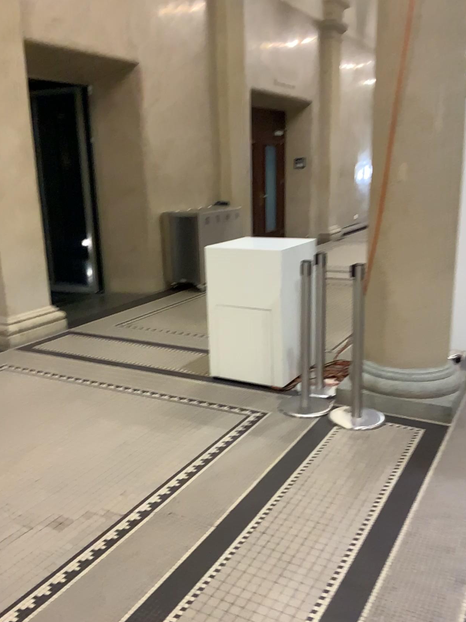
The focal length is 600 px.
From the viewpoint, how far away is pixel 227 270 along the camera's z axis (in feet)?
13.9

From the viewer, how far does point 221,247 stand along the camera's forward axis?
423 cm

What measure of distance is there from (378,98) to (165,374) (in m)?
2.39

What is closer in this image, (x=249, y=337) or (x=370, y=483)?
(x=370, y=483)

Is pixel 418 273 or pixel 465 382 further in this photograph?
pixel 465 382

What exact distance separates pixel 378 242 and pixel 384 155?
51cm

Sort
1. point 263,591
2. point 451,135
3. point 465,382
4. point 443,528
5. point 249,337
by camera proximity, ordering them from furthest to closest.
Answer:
point 249,337, point 465,382, point 451,135, point 443,528, point 263,591

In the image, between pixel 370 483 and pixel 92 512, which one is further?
pixel 370 483

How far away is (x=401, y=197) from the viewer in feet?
11.5

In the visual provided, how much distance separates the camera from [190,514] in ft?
8.75

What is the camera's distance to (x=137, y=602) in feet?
6.97

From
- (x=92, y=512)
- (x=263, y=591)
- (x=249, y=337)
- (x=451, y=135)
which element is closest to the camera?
(x=263, y=591)

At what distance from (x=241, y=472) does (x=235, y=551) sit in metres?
0.64

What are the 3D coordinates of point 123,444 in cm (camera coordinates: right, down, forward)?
(-62, 75, 335)

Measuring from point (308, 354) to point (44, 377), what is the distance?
1973mm

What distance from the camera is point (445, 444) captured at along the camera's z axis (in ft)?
10.7

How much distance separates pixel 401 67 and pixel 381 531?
2474 millimetres

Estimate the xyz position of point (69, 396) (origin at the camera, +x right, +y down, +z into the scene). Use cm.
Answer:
(-112, 59, 407)

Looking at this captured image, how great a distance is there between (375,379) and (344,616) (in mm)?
1889

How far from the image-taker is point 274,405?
12.7 ft

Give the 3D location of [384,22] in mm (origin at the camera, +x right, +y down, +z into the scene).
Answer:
(874, -1663, 3504)

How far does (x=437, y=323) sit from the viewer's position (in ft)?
12.1

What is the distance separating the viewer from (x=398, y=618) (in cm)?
202
